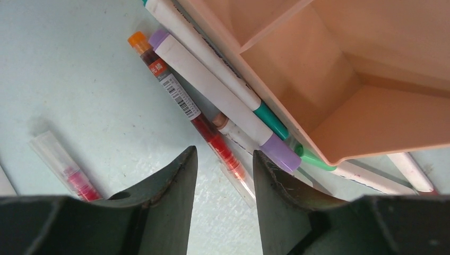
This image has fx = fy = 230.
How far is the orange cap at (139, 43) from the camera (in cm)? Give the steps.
True size ≈ 1.1 cm
Edges: (133, 34), (145, 51)
Size in the image = √((145 − 133)² + (51 − 34)²) = 21 px
Distance = focal length × true size / size in the image = 230 × 1.1 / 21 = 12.0 cm
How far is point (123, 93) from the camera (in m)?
0.141
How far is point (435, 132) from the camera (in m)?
0.100
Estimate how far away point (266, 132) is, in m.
0.148
